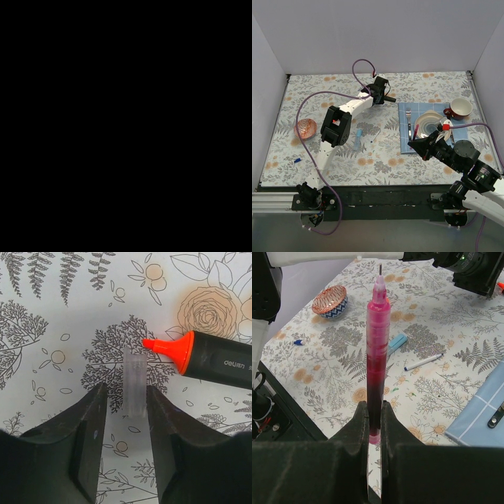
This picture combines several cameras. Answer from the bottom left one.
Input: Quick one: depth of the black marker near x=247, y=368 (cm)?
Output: 13.5 centimeters
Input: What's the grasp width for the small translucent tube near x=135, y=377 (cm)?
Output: 1.4 centimeters
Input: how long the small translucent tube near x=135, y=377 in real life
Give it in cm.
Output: 4.0 centimeters
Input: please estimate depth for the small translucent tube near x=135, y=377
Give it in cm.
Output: 14.7 centimeters
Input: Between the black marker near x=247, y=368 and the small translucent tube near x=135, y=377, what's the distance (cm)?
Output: 6.6 centimeters
